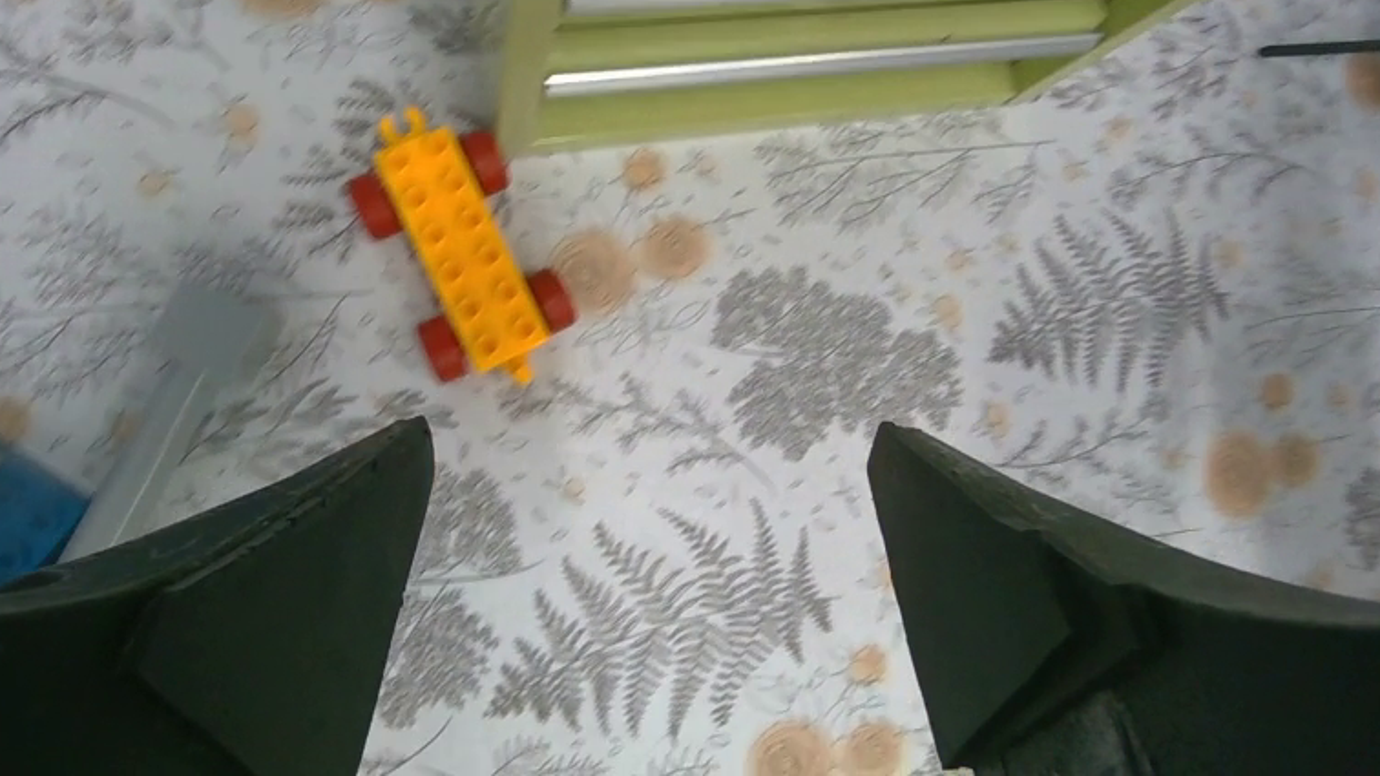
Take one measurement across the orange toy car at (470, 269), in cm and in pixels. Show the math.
Physical size: about 10.9 cm
Edges: (405, 132), (524, 383)
Size in the image = sqrt((524 - 405)^2 + (383 - 132)^2) = 278 px
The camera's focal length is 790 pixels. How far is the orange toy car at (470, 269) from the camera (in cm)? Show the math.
Depth = focal length * physical size / size in the image = 790 * 10.9 / 278 = 31.0 cm
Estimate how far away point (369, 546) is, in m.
0.117
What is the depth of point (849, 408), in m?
0.372
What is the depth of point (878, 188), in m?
0.387
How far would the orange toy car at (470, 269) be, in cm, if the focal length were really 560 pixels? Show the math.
Depth = focal length * physical size / size in the image = 560 * 10.9 / 278 = 22.0 cm
